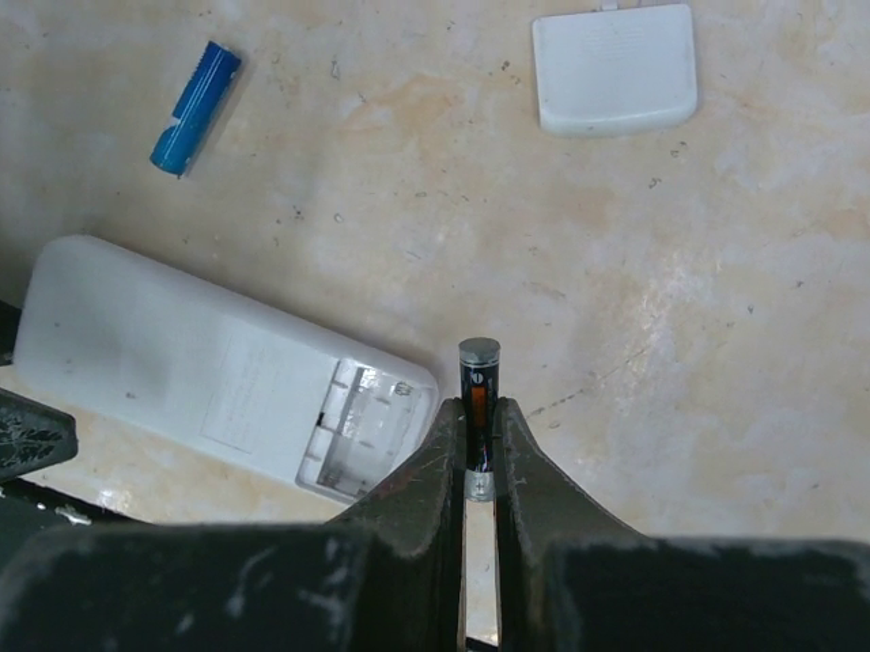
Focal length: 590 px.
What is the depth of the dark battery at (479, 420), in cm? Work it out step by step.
Actual size: about 3.1 cm
Endpoints: (479, 337), (479, 472)
Size in pixels = 472 - 337 = 135 px
Depth = focal length * actual size / size in pixels = 590 * 3.1 / 135 = 13.5 cm
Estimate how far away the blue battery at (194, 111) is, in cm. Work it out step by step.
Actual size: about 4.3 cm
Endpoints: (164, 170), (227, 49)
Size in pixels = sqrt((227 - 164)^2 + (170 - 49)^2) = 136 px
Depth = focal length * actual size / size in pixels = 590 * 4.3 / 136 = 18.7 cm
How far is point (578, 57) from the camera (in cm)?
18.0
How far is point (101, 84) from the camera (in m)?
0.187
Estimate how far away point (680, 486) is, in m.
0.214
